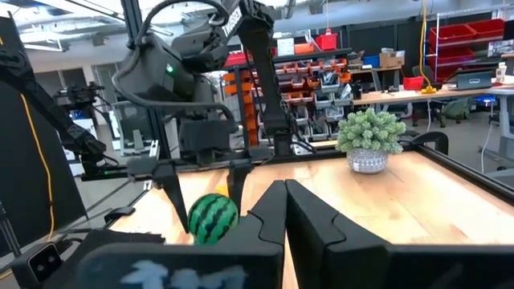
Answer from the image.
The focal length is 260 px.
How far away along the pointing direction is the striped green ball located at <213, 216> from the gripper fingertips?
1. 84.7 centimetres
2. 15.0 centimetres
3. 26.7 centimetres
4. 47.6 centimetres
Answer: 2
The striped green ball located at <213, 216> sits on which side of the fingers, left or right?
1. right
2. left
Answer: 2
